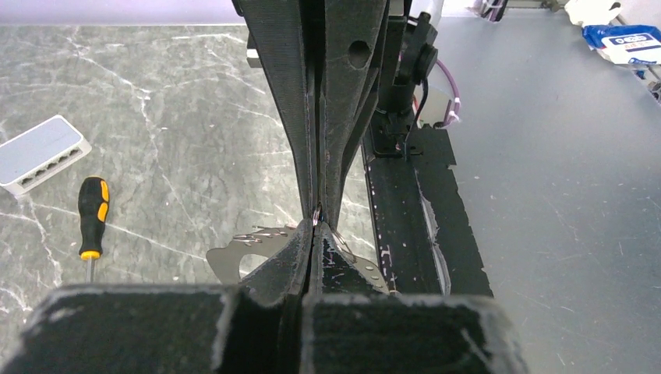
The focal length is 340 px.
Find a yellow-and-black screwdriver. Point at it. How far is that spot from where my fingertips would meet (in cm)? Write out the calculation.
Where the fingertips would meet: at (315, 228), depth ≈ 14.9 cm
Yellow-and-black screwdriver: at (93, 195), depth ≈ 38.5 cm
Forward = object depth - fingertip depth = 38.5 - 14.9 = 23.6 cm
Right of the fingertips ≈ -26.7 cm
Down from the fingertips ≈ -1.1 cm
Straight-line distance = sqrt(forward^2 + right^2 + down^2) = sqrt(23.6^2 + (-26.7)^2 + (-1.1)^2) = 35.7 cm
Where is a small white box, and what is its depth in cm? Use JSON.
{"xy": [51, 146], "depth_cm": 42.7}
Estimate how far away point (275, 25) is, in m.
0.111
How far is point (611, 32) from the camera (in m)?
0.632
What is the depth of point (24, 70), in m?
0.535
